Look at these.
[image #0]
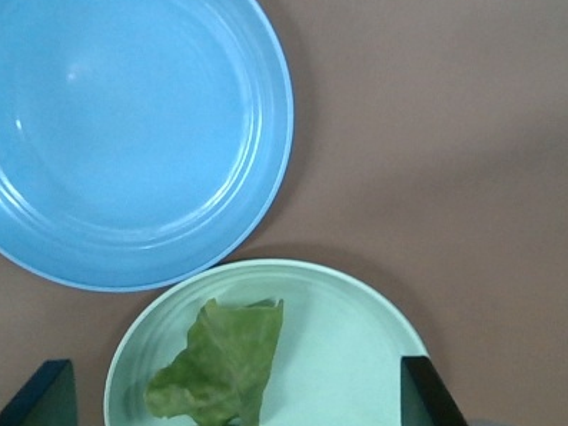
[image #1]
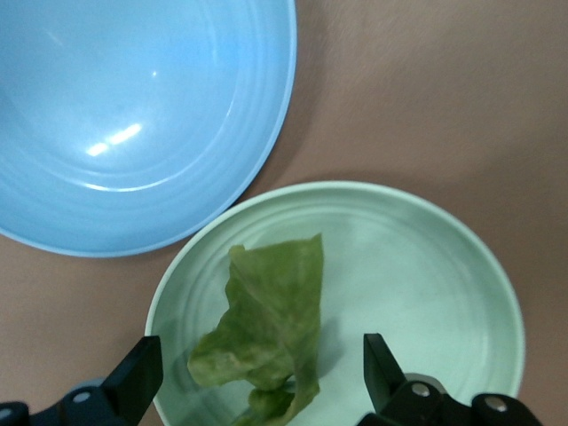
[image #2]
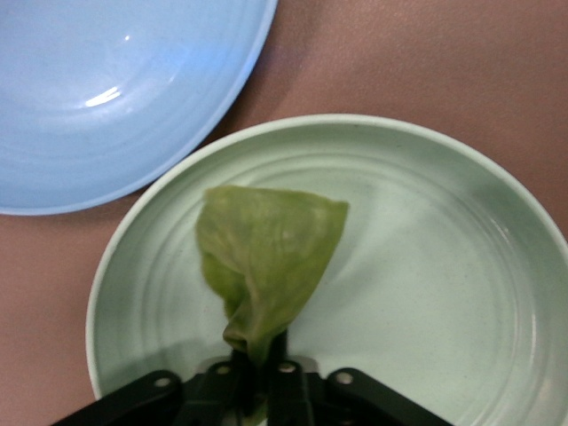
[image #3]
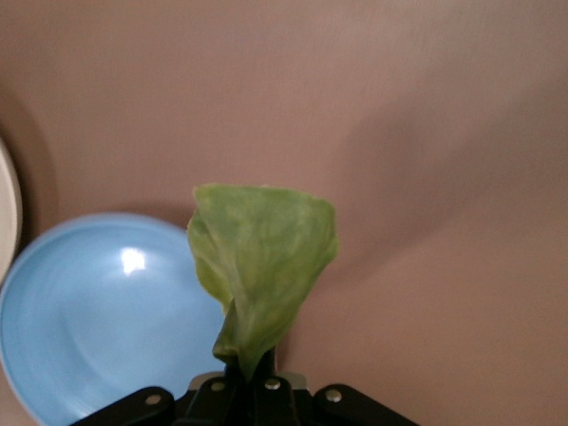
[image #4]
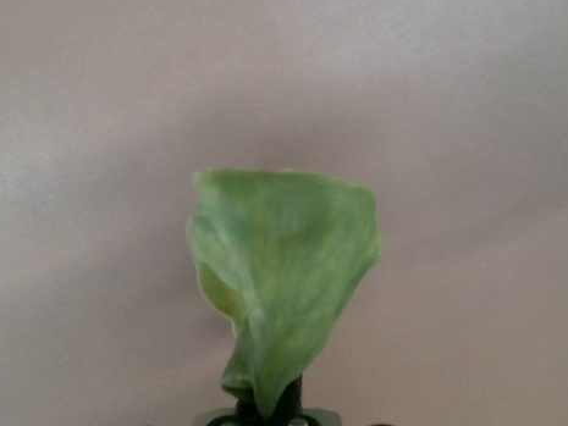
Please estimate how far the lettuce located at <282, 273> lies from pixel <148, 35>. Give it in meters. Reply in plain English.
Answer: About 0.18 m.
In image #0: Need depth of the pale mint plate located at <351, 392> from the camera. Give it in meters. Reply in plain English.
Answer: Looks like 0.35 m.
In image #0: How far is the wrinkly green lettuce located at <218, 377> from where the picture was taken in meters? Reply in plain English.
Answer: It's about 0.33 m away.
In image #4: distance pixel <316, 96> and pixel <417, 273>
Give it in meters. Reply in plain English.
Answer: 0.12 m or so.
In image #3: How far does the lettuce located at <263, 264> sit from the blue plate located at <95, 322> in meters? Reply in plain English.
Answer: Looks like 0.21 m.
